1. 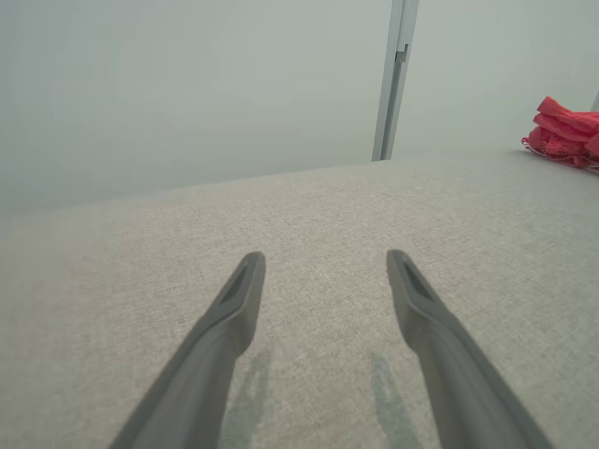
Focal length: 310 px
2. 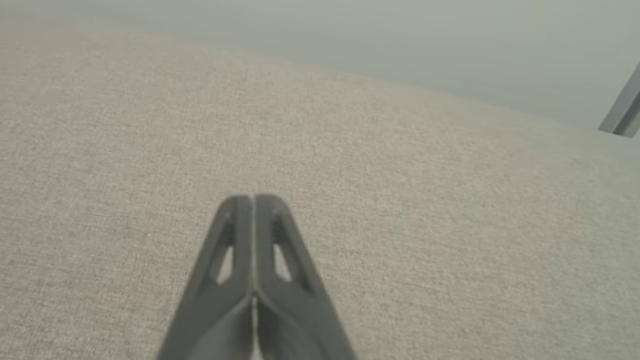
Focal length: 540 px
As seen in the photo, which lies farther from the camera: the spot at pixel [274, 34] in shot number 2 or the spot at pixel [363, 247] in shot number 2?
the spot at pixel [274, 34] in shot number 2

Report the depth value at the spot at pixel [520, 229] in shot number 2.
approx. 34.1 centimeters

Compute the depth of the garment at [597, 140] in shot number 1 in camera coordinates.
approx. 33.8 centimeters

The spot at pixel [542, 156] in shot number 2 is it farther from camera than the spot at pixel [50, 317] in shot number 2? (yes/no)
yes

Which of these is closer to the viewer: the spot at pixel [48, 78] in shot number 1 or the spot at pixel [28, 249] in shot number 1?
the spot at pixel [28, 249] in shot number 1

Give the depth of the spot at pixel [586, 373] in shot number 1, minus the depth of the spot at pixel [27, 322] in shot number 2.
-8.7 centimeters

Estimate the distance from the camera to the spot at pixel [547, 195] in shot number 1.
approx. 27.5 centimeters

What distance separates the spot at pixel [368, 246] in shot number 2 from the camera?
approx. 28.9 centimeters

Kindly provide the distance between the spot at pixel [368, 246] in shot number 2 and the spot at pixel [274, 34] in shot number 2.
approx. 55.0 centimeters

